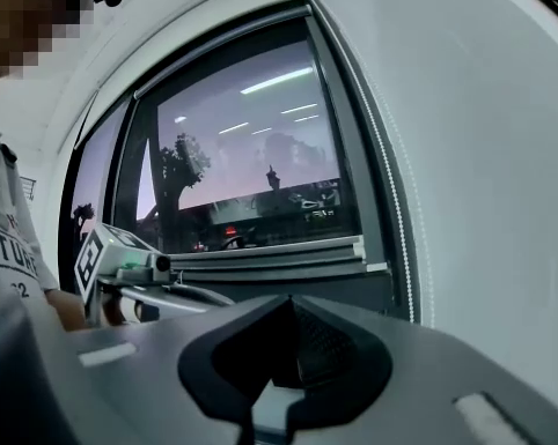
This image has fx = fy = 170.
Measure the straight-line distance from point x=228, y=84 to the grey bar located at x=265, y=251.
0.514 meters
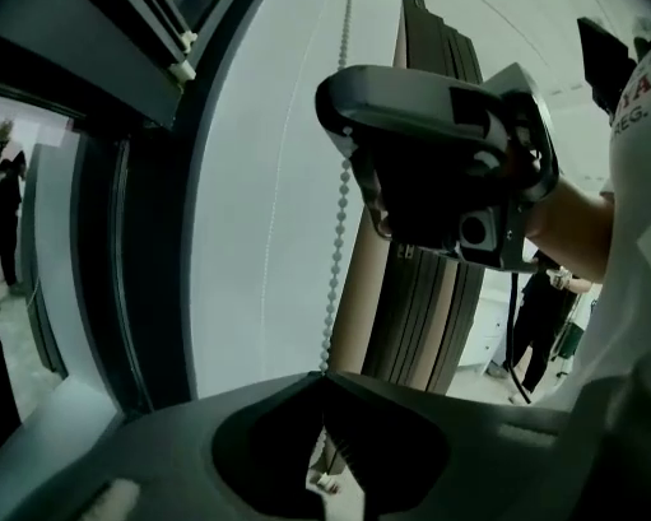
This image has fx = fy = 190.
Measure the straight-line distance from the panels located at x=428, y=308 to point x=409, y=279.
0.121 meters
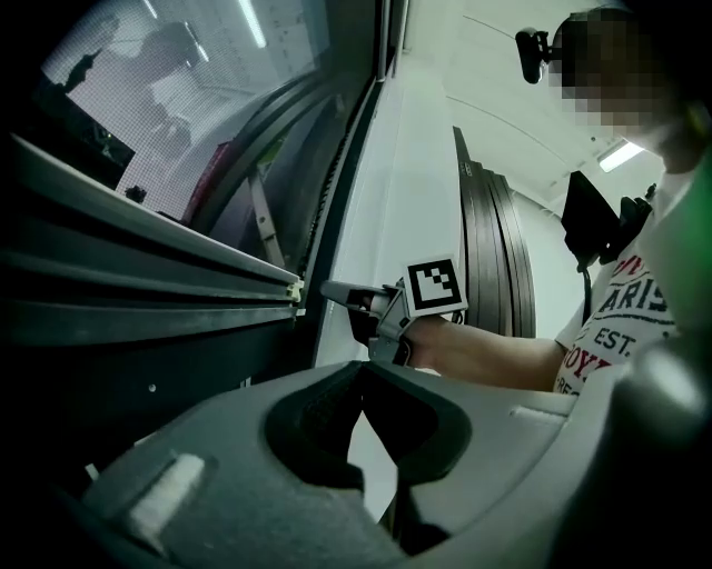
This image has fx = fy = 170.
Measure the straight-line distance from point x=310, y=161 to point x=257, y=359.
0.302 meters
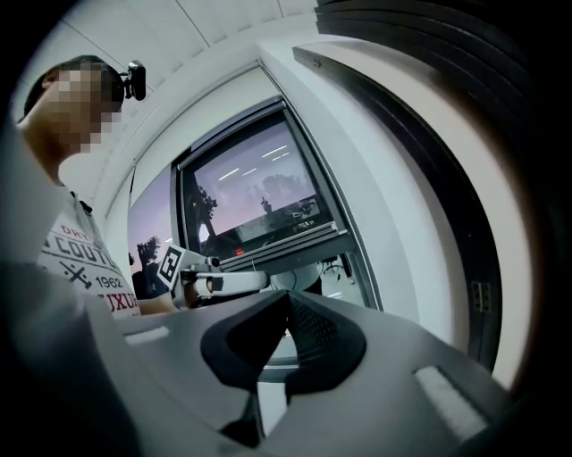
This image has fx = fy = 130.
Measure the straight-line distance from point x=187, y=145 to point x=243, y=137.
0.425 meters
